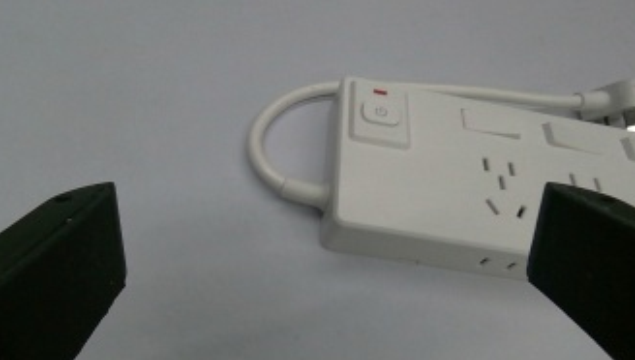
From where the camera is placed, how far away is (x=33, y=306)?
6.1cm

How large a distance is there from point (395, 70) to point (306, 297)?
0.505ft

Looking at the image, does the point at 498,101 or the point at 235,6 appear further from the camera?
the point at 235,6

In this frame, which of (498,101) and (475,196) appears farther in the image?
(498,101)

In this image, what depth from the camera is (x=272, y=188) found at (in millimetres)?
201

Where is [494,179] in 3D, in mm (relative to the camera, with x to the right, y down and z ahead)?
(81, 0, 196)

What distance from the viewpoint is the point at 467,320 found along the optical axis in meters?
0.184

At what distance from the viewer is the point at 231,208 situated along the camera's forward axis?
192 millimetres

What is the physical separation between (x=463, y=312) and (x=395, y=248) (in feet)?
0.137

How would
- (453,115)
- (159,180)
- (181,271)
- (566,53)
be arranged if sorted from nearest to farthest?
1. (181,271)
2. (159,180)
3. (453,115)
4. (566,53)

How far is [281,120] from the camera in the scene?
224 mm

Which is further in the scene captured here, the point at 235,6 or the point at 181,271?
the point at 235,6

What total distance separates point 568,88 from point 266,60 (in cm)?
19.8

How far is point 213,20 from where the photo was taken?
0.258 metres

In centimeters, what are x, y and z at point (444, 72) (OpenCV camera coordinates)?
(7.9, -6.7, 27.0)

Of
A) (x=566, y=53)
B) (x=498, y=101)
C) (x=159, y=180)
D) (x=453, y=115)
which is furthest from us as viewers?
(x=566, y=53)

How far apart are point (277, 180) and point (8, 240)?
132mm

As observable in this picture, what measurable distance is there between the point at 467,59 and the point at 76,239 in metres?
0.268

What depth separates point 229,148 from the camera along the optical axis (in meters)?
0.210

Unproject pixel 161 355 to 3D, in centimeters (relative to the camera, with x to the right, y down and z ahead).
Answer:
(-5.9, 6.6, 15.3)

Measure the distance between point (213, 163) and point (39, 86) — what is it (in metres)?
0.100

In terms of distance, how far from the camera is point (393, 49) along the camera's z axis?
273 mm

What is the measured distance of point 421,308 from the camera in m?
0.183
